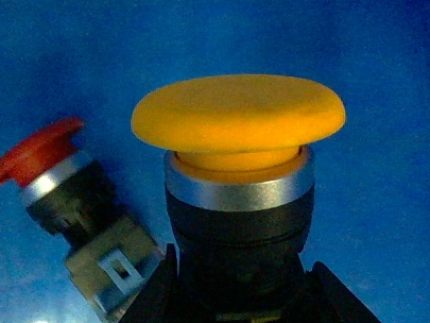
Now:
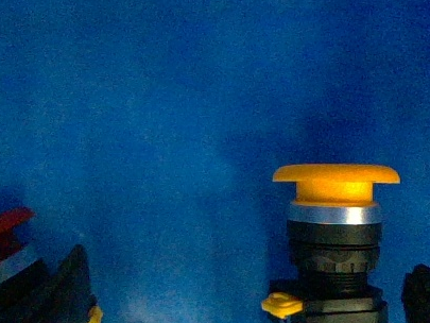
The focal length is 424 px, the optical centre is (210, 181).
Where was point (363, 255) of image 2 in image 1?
moved
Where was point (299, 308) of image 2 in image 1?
moved
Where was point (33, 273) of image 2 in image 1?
moved
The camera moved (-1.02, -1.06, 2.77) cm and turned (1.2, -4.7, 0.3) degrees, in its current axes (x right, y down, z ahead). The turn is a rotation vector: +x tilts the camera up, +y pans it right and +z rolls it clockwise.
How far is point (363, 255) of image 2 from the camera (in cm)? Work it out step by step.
Match in image 1: it moved, so can't triangulate
Depth by eye: about 13.3 cm
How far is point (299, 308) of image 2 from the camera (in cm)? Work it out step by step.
Match in image 1: it moved, so can't triangulate
Depth by eye: about 13.4 cm
